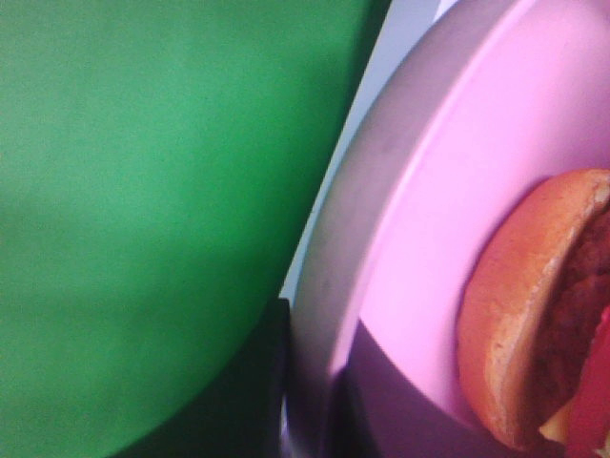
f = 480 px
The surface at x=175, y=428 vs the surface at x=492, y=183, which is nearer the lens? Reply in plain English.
The surface at x=175, y=428, it seems.
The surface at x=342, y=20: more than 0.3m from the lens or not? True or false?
False.
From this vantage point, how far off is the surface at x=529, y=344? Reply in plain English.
I'd say 0.136m.
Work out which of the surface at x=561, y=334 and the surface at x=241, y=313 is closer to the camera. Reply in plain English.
The closer one is the surface at x=561, y=334.
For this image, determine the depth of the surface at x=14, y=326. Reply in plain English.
The camera is 0.153m from the surface at x=14, y=326.
